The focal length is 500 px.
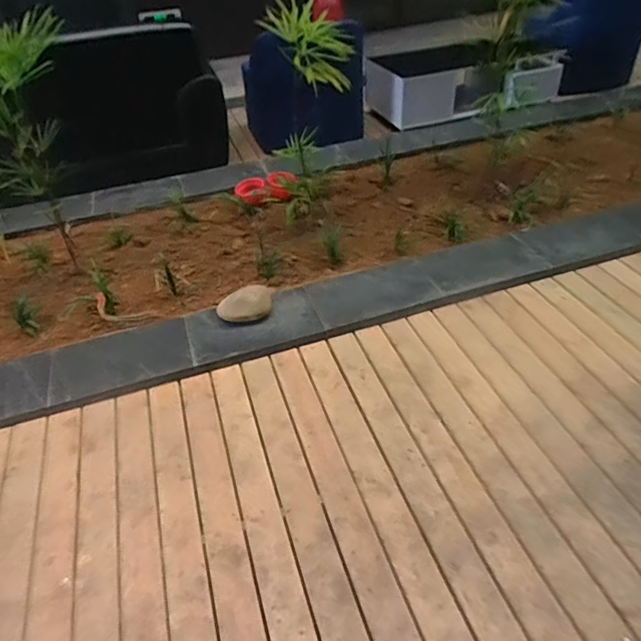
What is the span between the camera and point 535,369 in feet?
5.312

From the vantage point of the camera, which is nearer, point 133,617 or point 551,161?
point 133,617

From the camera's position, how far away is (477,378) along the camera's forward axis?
5.342 feet

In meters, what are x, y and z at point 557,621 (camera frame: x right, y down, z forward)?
(0.523, 0.663, 1.108)

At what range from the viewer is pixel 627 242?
6.577 ft

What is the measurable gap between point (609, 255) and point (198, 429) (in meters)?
1.677

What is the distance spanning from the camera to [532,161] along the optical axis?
238.1cm

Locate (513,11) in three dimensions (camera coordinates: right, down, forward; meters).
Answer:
(0.803, -1.287, 2.094)

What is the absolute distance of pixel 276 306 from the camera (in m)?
1.869

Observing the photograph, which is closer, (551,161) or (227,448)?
(227,448)

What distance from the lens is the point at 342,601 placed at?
45.86 inches

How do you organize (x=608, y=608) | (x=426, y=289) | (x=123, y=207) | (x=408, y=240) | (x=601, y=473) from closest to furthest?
1. (x=608, y=608)
2. (x=601, y=473)
3. (x=426, y=289)
4. (x=408, y=240)
5. (x=123, y=207)

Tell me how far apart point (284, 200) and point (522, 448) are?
1.535 m

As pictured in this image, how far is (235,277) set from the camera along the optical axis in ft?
7.181

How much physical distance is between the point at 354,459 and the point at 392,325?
0.587 m

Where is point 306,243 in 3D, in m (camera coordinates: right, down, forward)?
(-0.062, -0.342, 2.238)

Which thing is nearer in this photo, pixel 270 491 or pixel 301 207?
pixel 270 491

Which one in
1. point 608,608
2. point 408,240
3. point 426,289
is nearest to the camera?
point 608,608

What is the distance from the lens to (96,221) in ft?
8.277

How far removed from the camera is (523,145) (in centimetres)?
226.2

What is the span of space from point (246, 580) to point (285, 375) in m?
0.646

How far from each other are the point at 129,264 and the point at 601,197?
6.947 feet

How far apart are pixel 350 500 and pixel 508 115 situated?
6.540 ft
